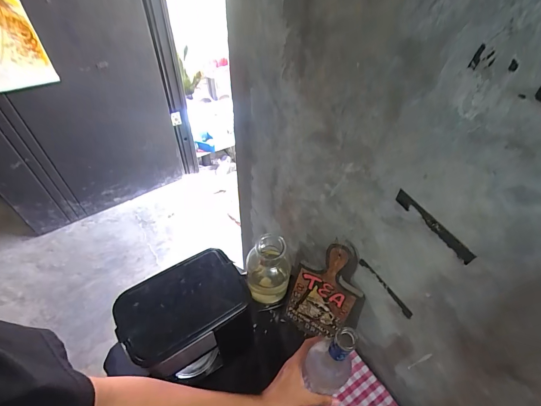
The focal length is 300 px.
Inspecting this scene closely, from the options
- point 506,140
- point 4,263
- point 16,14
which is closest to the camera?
point 506,140

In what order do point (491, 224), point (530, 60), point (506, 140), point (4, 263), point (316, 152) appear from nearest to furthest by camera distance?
point (530, 60) < point (506, 140) < point (491, 224) < point (316, 152) < point (4, 263)

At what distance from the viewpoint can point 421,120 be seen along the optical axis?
1.115 feet

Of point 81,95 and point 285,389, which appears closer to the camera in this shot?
point 285,389

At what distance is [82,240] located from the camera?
1.667 meters

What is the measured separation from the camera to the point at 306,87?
0.532m

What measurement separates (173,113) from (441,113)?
1524 millimetres

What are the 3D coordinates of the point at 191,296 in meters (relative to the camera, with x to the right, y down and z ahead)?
(-0.127, 0.152, 0.496)

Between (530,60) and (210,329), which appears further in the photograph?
(210,329)

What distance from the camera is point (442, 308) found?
0.415 metres

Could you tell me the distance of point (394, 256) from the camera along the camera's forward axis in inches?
18.31

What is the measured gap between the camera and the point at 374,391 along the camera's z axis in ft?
2.067

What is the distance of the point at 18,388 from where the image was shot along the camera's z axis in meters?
0.254

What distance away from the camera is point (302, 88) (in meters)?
0.540

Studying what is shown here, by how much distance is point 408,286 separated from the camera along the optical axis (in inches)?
18.12

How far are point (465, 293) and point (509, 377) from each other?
115mm

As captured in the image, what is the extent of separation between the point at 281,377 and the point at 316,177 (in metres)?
0.357

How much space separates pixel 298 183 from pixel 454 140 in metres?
0.369

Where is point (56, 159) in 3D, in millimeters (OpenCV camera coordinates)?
(-962, -194, 1452)

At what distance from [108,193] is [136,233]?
0.268 meters

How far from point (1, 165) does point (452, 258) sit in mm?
1663

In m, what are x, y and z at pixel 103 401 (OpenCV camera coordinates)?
(-0.181, 0.217, 0.338)

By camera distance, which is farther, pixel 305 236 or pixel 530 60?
pixel 305 236
